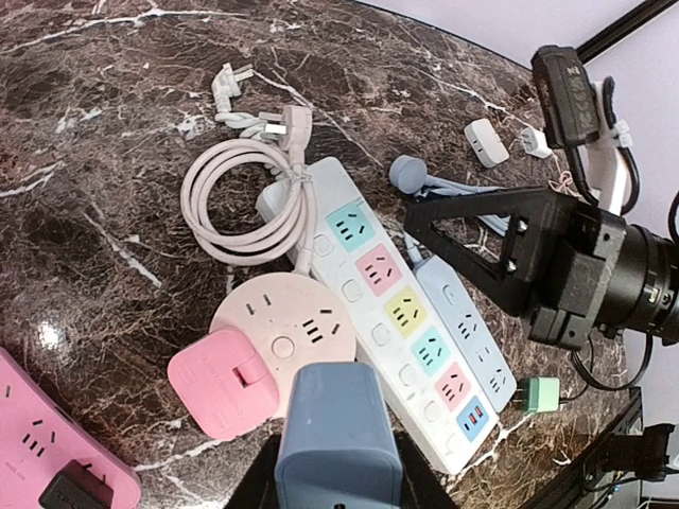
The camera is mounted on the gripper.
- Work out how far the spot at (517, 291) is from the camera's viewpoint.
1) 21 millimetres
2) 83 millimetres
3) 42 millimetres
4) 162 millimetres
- 4) 162 millimetres
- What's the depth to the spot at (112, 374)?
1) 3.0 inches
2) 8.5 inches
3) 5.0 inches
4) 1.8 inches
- 2) 8.5 inches
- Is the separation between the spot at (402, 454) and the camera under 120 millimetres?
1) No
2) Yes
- 2) Yes
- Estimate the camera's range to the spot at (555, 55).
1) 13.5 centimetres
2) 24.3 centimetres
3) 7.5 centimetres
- 1) 13.5 centimetres
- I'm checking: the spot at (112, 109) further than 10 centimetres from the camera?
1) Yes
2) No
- 1) Yes
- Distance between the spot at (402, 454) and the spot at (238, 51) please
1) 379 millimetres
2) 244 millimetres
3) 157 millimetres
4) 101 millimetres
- 1) 379 millimetres
